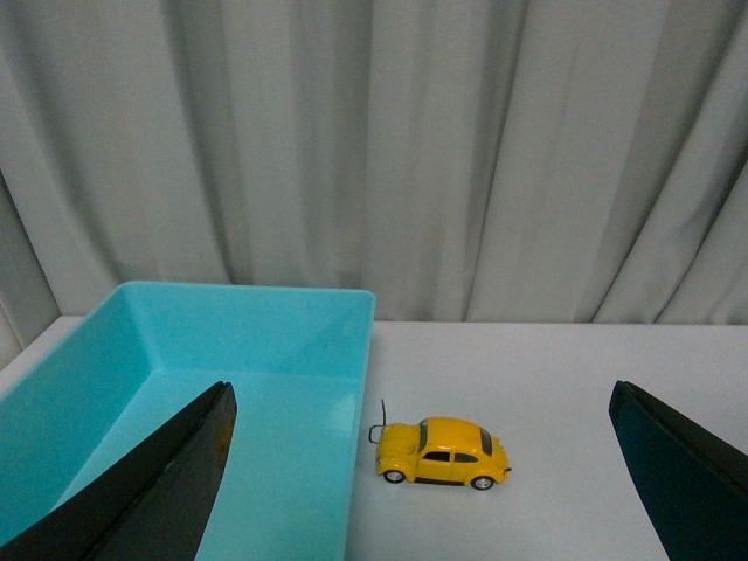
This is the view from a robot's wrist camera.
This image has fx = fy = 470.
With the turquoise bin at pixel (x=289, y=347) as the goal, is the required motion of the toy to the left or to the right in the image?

left

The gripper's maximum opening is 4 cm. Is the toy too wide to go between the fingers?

yes

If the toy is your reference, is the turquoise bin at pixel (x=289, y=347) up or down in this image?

up

